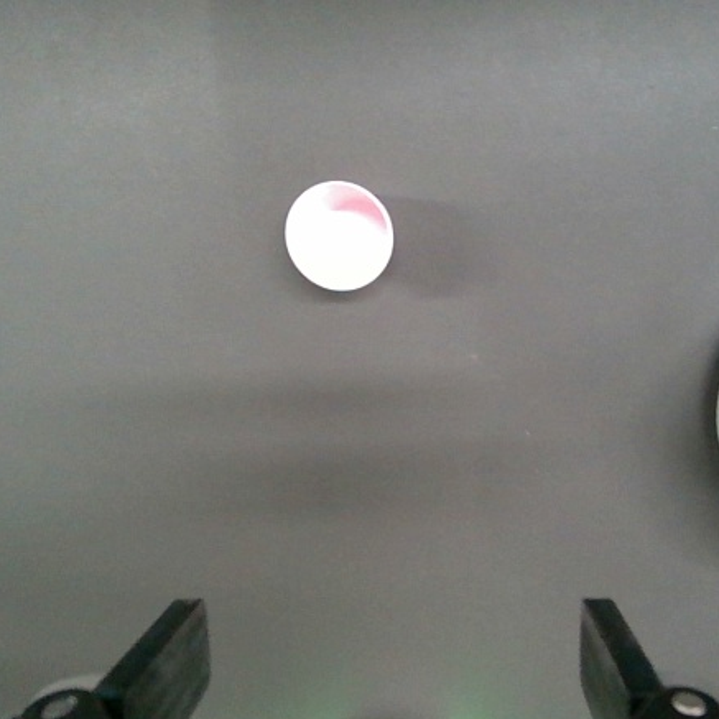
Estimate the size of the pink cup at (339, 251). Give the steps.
Real size ~ 8.5 cm
Edge pixels: (339, 181), (339, 292)
Size in pixels = 292 - 181 = 111 px
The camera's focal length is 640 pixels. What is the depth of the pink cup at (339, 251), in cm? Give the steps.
Depth = focal length * real size / size in pixels = 640 * 8.5 / 111 = 49.0 cm
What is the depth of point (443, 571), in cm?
62.7
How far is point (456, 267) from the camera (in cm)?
53.8
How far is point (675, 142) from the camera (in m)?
0.496
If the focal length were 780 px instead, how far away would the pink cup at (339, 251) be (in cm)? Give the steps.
Depth = focal length * real size / size in pixels = 780 * 8.5 / 111 = 59.7 cm
